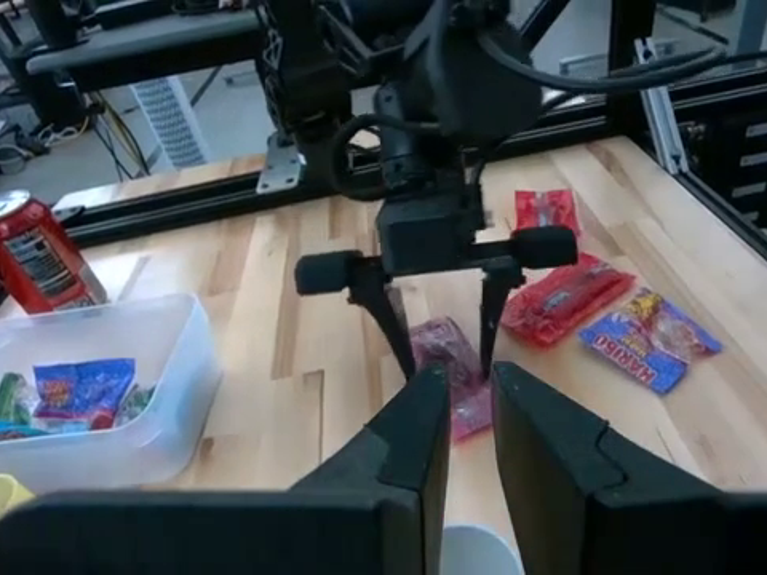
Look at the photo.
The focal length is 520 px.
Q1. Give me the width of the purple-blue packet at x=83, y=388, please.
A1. 4.4 centimeters.

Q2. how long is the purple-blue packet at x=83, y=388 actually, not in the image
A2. 6.5 centimeters.

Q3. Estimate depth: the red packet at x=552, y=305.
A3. 40.5 centimeters.

